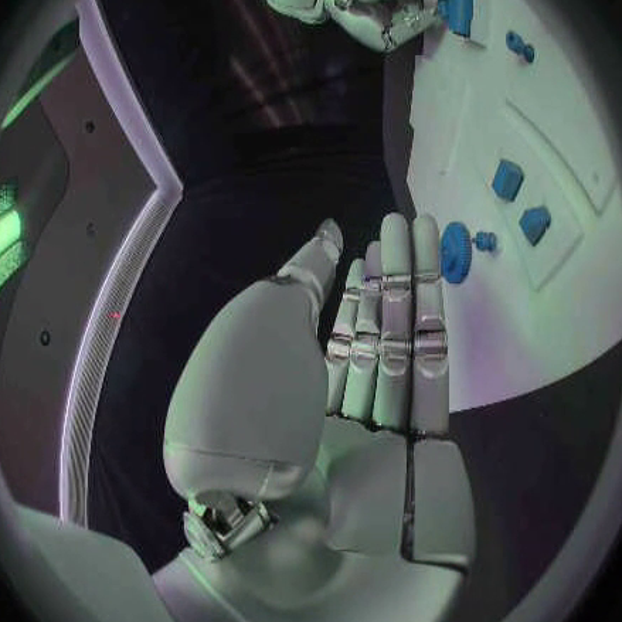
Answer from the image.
nearer to lens (pixel (167, 345) / pixel (407, 190)): pixel (407, 190)
pixel (240, 99) depth (centimetres): 75.2
direct distance pixel (216, 207)–pixel (247, 221) (centimetres): 32.6
